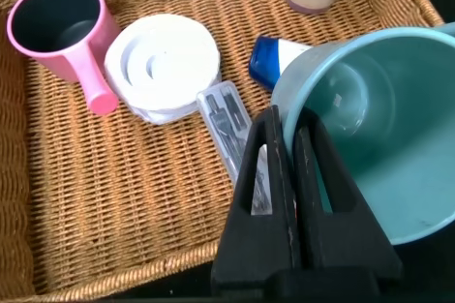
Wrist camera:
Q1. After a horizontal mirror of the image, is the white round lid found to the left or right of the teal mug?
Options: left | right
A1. right

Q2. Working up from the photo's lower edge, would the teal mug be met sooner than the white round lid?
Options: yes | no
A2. yes

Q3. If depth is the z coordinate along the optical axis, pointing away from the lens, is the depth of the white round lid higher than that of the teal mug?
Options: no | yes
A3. yes

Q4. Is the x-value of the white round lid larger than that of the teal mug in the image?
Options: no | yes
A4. no

